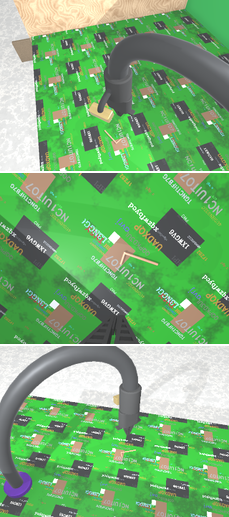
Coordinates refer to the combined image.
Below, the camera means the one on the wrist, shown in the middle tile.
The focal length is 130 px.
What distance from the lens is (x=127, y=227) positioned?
22.1 centimetres

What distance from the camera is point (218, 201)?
0.19m

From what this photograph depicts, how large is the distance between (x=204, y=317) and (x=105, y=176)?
0.30 meters

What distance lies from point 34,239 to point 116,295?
0.580 ft

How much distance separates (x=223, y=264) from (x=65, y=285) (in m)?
0.28

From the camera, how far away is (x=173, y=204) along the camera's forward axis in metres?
0.20

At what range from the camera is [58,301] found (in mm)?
269

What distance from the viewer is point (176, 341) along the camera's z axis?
0.810ft

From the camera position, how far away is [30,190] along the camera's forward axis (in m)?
0.24

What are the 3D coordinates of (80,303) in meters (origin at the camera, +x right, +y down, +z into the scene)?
(-0.063, 0.086, 0.263)

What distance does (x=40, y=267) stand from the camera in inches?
10.29

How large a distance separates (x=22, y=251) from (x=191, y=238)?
29.6cm

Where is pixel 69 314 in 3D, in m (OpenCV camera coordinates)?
(-0.085, 0.111, 0.272)

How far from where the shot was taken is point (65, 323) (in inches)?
10.91

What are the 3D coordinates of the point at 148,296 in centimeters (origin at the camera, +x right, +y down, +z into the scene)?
(6.3, 7.0, 23.8)

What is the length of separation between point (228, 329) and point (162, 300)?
13.6 centimetres

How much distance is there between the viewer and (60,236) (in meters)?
0.24

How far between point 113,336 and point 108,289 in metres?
0.10
